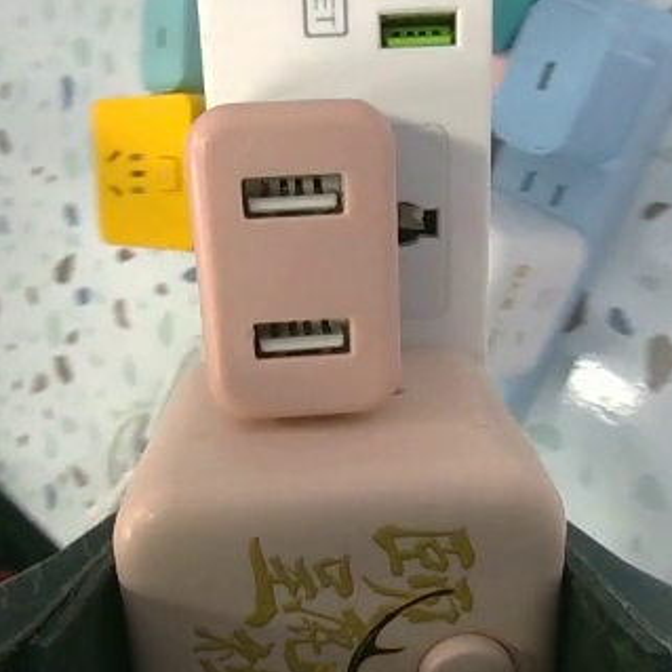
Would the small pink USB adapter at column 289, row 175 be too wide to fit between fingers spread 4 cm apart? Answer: no
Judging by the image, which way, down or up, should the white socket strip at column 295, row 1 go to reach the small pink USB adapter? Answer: down
